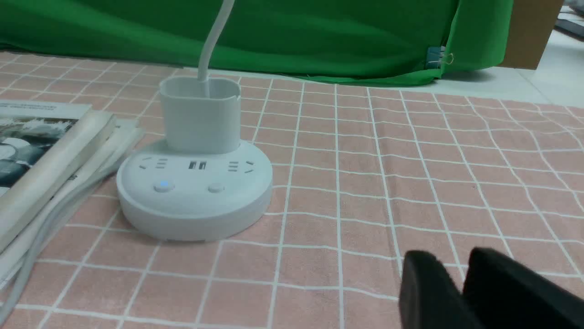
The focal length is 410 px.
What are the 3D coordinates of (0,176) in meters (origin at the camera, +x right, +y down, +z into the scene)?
(-0.237, 0.003, 0.327)

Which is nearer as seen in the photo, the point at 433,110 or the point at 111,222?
the point at 111,222

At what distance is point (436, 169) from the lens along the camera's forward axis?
1.519ft

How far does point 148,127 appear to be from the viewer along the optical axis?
0.49 m

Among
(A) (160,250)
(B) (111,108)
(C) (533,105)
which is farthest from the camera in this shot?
(C) (533,105)

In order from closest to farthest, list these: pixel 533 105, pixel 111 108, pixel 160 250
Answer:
pixel 160 250, pixel 111 108, pixel 533 105

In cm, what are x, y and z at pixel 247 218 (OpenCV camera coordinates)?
(-4.4, 3.8, 34.5)

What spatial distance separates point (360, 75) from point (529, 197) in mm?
335

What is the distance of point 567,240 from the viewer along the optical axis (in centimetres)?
37.6

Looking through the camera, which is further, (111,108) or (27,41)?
(27,41)

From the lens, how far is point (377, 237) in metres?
0.36

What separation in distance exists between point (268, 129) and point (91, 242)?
24.8cm

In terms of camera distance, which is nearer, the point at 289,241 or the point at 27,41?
the point at 289,241

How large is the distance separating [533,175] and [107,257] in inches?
17.26

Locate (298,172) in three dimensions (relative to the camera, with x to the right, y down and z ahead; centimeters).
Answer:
(-0.2, 0.1, 43.5)

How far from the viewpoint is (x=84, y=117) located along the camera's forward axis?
0.42 metres

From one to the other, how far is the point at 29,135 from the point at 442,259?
37.9 centimetres

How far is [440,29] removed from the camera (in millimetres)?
640

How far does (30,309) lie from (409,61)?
1.955 feet

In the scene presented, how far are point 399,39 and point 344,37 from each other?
0.09m

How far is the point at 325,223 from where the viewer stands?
1.211 feet

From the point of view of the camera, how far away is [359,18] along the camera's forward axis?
63.0 cm

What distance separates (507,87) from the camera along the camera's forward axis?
69.4 centimetres
